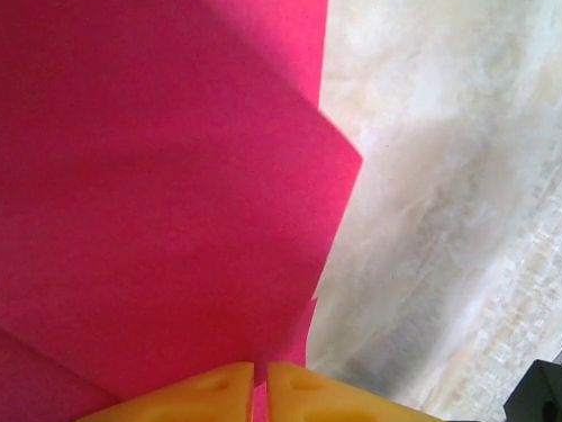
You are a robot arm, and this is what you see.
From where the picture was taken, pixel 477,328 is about 21.3 centimetres away.
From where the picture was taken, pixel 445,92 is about 10.5 centimetres away.
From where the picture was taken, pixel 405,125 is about 9.9 centimetres away.
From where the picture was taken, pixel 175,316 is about 7.2 centimetres away.
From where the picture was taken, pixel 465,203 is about 14.1 centimetres away.
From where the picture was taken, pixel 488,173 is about 14.4 centimetres away.
